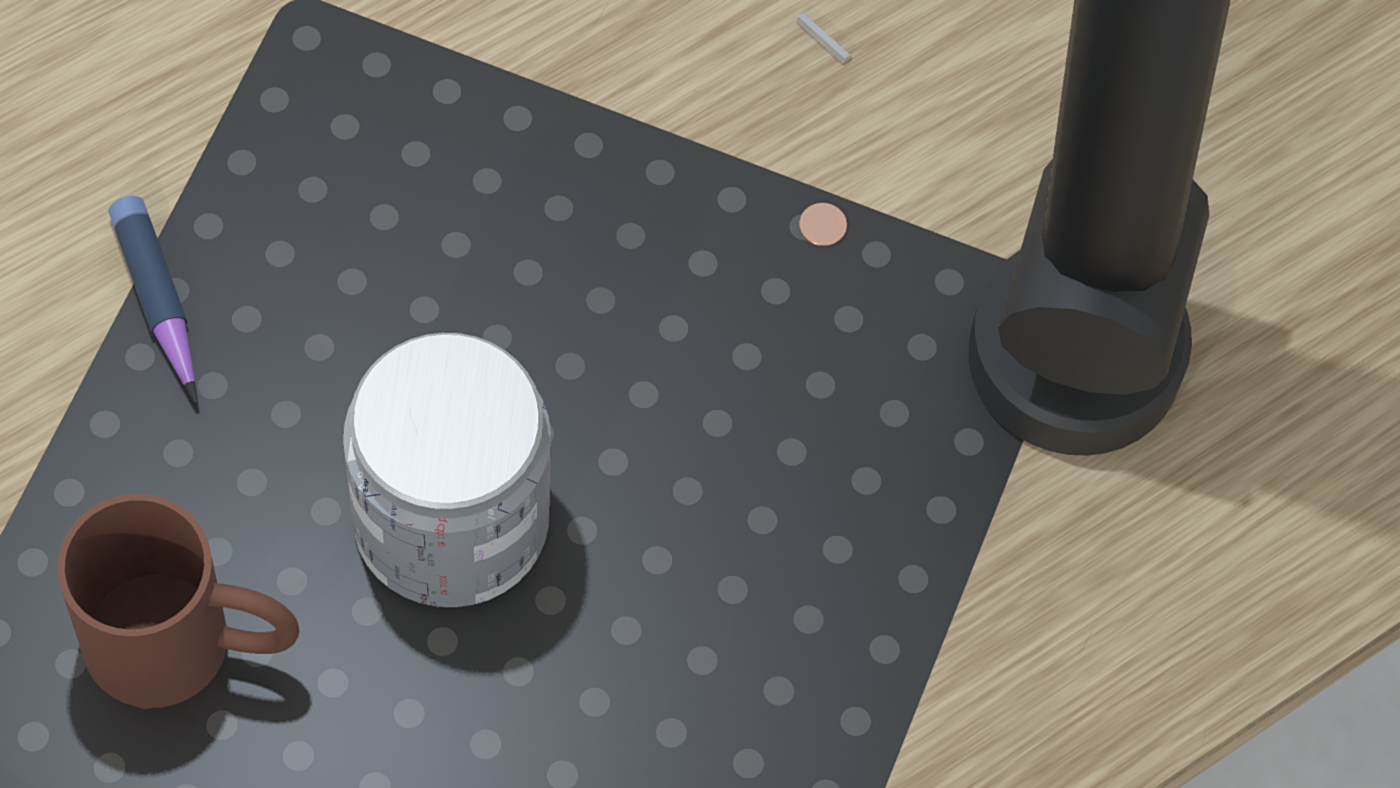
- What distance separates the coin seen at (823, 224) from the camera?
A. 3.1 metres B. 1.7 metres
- B
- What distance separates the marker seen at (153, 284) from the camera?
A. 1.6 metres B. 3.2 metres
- A
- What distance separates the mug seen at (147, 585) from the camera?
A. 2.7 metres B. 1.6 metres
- B
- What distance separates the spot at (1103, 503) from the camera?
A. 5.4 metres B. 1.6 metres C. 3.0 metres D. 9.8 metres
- B
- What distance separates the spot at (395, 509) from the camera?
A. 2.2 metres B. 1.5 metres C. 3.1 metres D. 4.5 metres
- B
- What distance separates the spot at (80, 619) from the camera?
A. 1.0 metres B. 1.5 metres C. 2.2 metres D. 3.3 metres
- B
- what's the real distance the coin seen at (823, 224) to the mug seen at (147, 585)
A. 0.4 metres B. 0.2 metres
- A
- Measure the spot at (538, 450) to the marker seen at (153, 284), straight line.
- 0.2 metres
